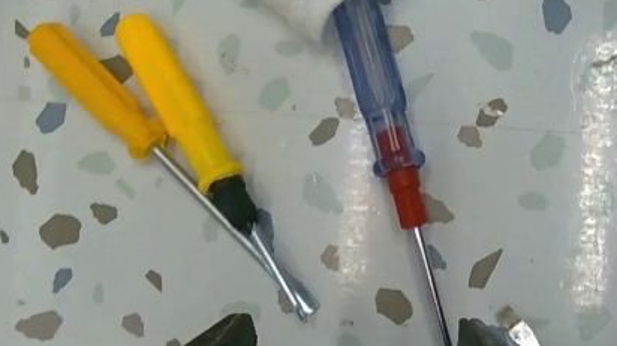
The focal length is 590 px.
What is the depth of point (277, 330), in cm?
23.3
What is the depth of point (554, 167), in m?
0.23
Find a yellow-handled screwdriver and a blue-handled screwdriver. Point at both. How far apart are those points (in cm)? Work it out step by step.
Yellow-handled screwdriver: pixel (63, 54), depth ≈ 23.2 cm
Blue-handled screwdriver: pixel (358, 20), depth ≈ 22.1 cm
Gap across the image ≈ 11.9 cm
Depth gap = 23.2 - 22.1 = 1.1 cm
Total distance = √(gap across the image² + depth gap²) = √(11.9² + 1.1²) = 12.0 cm
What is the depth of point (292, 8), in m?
0.22
